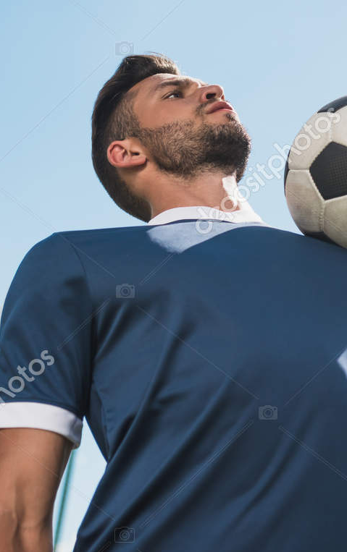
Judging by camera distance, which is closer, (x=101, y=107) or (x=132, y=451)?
(x=132, y=451)

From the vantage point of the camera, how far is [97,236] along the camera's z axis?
1.69 metres

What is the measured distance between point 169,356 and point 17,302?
12.1 inches

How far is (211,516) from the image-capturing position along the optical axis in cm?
142

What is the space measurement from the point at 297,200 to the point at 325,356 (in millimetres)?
488

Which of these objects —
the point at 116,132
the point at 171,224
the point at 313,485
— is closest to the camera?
the point at 313,485

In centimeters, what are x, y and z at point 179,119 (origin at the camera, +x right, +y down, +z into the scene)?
(1, -38, 210)

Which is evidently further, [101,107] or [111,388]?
[101,107]

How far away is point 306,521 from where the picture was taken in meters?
1.41

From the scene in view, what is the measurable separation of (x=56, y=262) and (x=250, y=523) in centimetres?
60

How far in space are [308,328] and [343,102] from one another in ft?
2.40

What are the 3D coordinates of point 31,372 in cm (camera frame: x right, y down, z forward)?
(-25, 17, 156)

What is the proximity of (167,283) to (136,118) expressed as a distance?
727 mm

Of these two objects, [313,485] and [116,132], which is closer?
[313,485]

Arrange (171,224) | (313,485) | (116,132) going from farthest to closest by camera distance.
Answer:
1. (116,132)
2. (171,224)
3. (313,485)

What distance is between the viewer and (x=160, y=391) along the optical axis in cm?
152

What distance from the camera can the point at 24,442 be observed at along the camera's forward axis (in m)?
1.51

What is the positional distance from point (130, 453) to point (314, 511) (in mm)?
327

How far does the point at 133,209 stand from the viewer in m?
2.22

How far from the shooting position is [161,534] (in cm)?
141

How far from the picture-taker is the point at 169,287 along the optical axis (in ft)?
5.21

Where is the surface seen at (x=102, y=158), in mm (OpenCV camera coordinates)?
(-187, -313, 2309)

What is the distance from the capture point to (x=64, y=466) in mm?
1543
